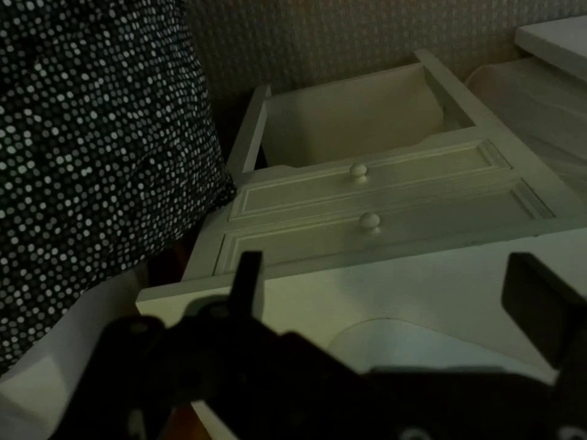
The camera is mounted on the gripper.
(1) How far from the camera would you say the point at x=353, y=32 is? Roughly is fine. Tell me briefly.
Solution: About 35 inches from the camera.
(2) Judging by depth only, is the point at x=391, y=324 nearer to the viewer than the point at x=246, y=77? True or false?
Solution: true
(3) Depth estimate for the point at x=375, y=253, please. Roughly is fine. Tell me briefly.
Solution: Roughly 14 inches from the viewpoint.
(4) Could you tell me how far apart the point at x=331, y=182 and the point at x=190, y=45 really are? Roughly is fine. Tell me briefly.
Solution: 8 inches or so.
